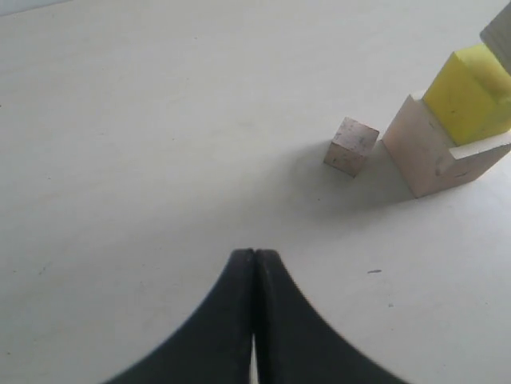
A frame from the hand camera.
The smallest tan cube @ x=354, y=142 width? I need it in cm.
Approx. 3.8 centimeters
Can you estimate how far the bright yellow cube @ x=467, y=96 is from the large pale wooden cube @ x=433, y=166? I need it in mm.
Approx. 75 millimeters
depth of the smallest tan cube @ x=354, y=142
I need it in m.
Approx. 0.401 meters
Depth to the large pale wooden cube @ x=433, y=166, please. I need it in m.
Approx. 0.380 meters
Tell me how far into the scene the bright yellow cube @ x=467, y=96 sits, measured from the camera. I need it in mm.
Approx. 331 millimeters
